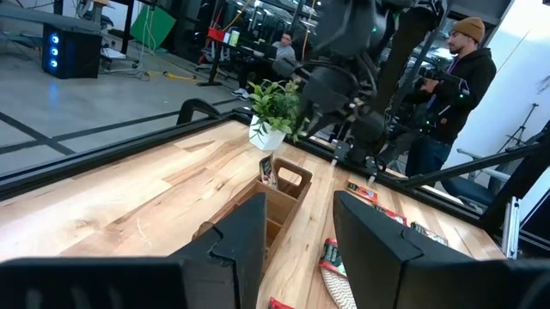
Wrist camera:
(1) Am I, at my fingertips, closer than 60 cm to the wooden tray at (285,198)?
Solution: Yes.
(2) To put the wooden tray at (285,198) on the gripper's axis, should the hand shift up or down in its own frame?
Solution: Down.
